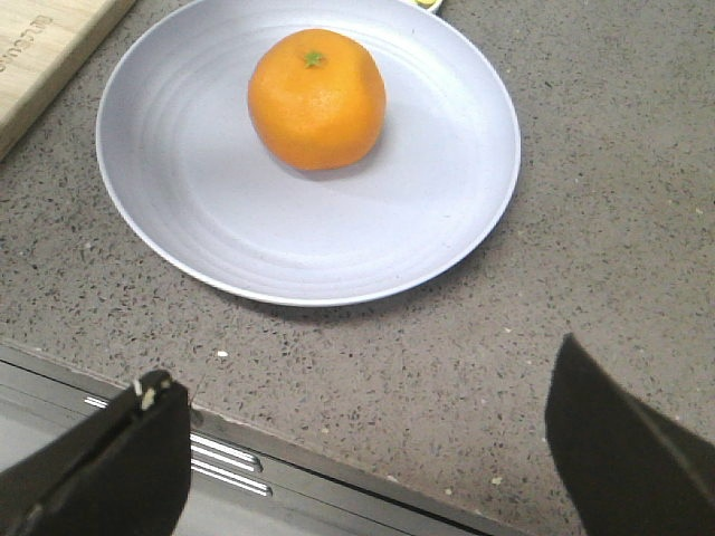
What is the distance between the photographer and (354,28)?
367 millimetres

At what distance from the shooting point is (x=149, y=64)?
32.0 cm

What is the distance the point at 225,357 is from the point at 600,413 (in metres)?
0.20

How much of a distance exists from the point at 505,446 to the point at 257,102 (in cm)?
20.7

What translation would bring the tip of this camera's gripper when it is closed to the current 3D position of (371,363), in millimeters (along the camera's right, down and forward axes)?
(6, 21, 152)

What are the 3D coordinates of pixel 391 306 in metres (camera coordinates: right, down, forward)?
(0.019, 0.027, 0.285)

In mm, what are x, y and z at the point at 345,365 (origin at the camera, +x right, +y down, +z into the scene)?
(-4, 54, 267)

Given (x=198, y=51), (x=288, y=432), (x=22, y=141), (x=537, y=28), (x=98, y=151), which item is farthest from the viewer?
(x=537, y=28)

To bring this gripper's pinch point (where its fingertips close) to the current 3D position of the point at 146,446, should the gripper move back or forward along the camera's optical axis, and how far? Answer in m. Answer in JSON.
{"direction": "back", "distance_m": 0.020}

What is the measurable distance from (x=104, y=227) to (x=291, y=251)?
0.326 feet

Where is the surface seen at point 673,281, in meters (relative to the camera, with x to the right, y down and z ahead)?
(0.176, 0.015, 0.306)

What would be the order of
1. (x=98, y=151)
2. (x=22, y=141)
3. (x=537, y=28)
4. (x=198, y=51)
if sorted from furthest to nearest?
(x=537, y=28) > (x=198, y=51) > (x=22, y=141) > (x=98, y=151)

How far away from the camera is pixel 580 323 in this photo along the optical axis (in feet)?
0.95

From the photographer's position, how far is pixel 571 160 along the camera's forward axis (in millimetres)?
343

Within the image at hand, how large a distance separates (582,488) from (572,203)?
25.2 centimetres

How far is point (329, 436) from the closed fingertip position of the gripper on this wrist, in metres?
0.14

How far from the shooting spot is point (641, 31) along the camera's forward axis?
0.41 meters

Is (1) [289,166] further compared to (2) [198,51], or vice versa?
(2) [198,51]

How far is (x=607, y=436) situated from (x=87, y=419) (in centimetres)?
8.6

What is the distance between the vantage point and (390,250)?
0.29 m

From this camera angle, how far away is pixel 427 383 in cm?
26.6

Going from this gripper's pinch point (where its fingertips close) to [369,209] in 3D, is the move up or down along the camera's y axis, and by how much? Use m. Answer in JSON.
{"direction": "up", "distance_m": 0.058}

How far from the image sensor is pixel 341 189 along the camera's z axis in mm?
315

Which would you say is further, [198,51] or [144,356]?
[198,51]

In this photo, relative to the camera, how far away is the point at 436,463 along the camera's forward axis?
0.814 ft

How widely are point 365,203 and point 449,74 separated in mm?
106
